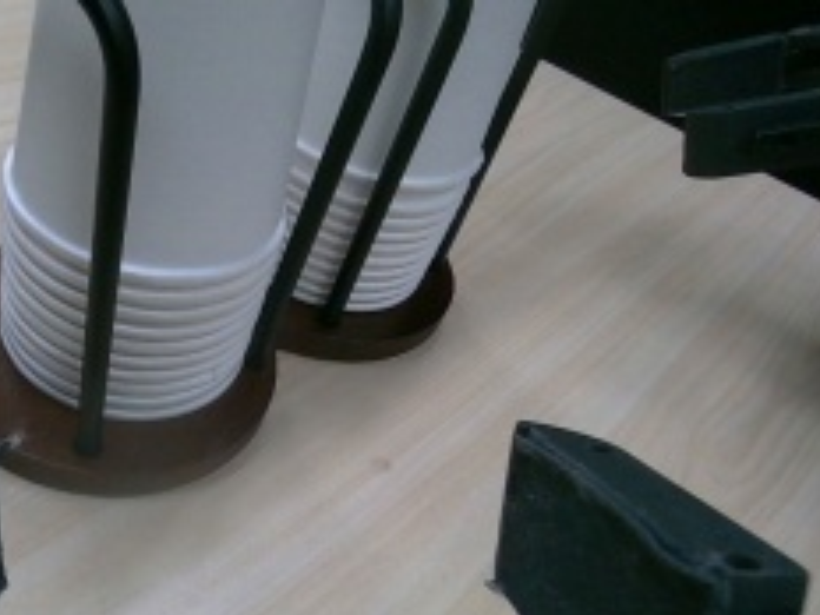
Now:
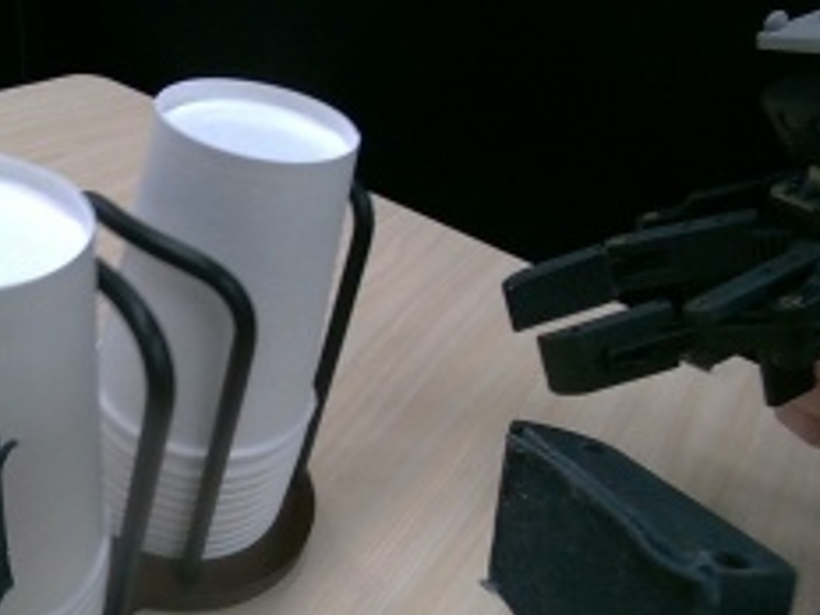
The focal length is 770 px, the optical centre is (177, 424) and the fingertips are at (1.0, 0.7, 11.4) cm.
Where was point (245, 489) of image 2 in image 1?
[406, 230]
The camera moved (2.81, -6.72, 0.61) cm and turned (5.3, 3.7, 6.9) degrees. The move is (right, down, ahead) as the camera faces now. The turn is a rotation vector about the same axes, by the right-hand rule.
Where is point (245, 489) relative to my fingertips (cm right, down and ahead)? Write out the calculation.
Match in image 1: (406, 230)
Lens distortion: small
Without the rotation = (406, 230) rotated by (-5.3, -3.7, -6.9) degrees = (329, 284)
Shift in y = 284 - 489 = -205 px
Pixels from centre = 284 - 424 = -140 px
Depth = (focal length × move down - pixels from centre × move ahead) / shift = (770 × (-6.72) - (-140) × 0.61) / (-205) = (-5174.4 - (-85.4)) / (-205) = -5089 / (-205) = 24.8 cm
Right of the camera = (x - centre x) × depth / focal length = (245 - 177) × 24.8 / 770 = 2.2 cm
Down from the camera = (y - centre y) × depth / focal length = (489 - 424) × 24.8 / 770 = 2.1 cm
From the fingertips = (right, down, depth) - fingertips = (2.2, 2.1, 24.8) - (1.0, 0.7, 11.4) = (1.2, 1.4, 13.4) cm
Is that point where the fingertips would close? no
